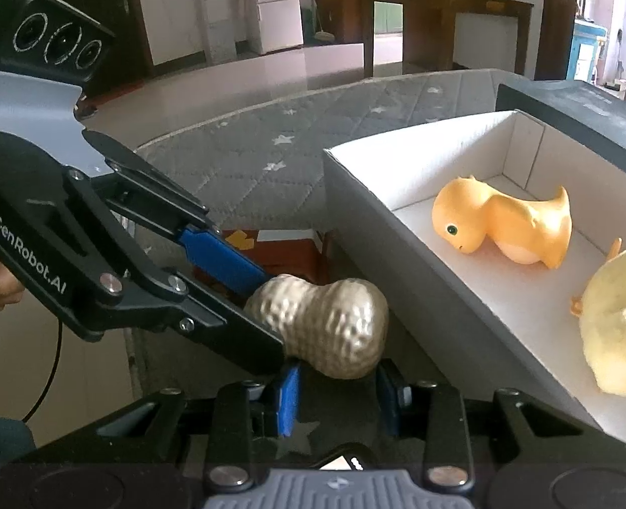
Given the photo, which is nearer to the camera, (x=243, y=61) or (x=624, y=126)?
(x=624, y=126)

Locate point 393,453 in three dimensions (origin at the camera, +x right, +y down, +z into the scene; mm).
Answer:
(37, 93, 155)

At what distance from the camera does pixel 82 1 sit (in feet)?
9.037

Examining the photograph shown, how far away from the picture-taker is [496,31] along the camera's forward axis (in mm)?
1994

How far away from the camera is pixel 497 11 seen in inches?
63.85

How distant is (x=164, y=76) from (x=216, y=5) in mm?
995

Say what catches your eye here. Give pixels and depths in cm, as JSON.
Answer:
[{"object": "red booklet", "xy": [283, 250], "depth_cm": 22.9}, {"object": "tan peanut toy", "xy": [323, 321], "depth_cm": 13.7}, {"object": "orange duck", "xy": [504, 225], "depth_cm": 20.7}, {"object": "phone", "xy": [343, 461], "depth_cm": 14.4}, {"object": "yellow plush duck", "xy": [624, 321], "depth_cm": 13.2}, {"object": "white box", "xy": [388, 210], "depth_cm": 17.6}]

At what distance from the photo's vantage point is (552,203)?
0.207m

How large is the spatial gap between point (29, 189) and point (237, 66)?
154.74 inches

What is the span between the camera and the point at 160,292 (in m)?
0.110

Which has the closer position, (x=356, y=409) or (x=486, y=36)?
(x=356, y=409)

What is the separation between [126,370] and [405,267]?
0.185 metres

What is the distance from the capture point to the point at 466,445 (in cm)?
6.1

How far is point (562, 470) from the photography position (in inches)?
1.81

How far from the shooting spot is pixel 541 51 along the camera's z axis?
5.860 feet

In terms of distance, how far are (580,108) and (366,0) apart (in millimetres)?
2401

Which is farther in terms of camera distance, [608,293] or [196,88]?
[196,88]

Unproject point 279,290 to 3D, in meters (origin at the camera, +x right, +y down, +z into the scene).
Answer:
(-0.014, 0.015, 0.149)
